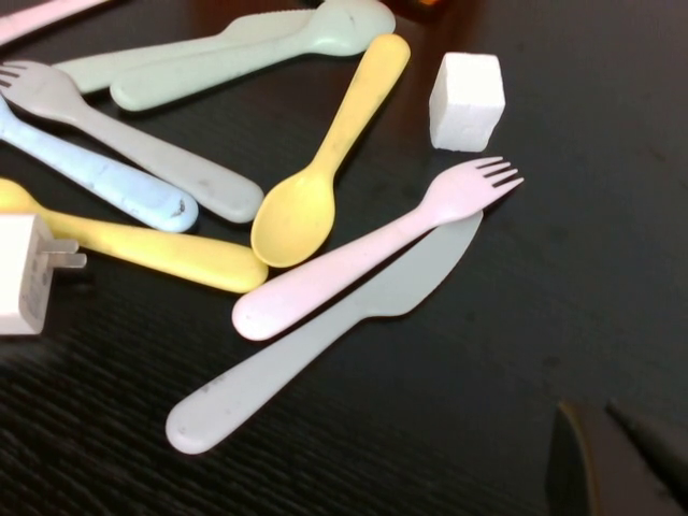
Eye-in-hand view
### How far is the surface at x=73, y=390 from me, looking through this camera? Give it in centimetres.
About 26.0 cm

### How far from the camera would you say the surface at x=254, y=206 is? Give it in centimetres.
About 29.8 cm

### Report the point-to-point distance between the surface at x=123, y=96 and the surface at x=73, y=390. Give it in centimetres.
About 14.4 cm

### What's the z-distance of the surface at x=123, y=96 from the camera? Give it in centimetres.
About 31.7 cm

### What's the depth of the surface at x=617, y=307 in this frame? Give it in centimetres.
About 29.9 cm

